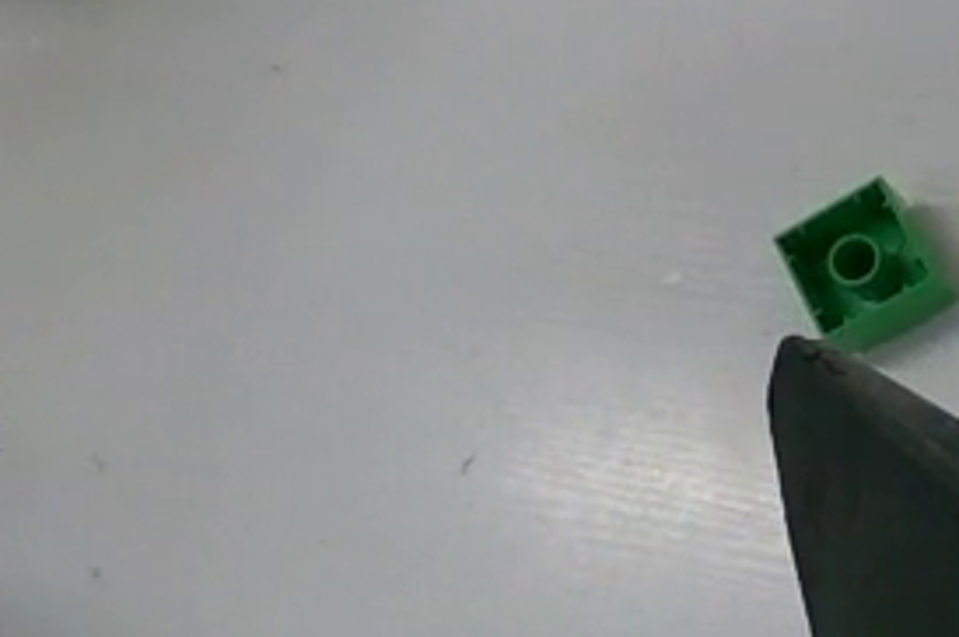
Query: Camera-to-square green one-stud lego near (866, 271) range in cm?
Result: 34.6 centimeters
Query: Would a 5 centimeters slot accommodate the square green one-stud lego near (866, 271) widthwise? True or false?
Result: True
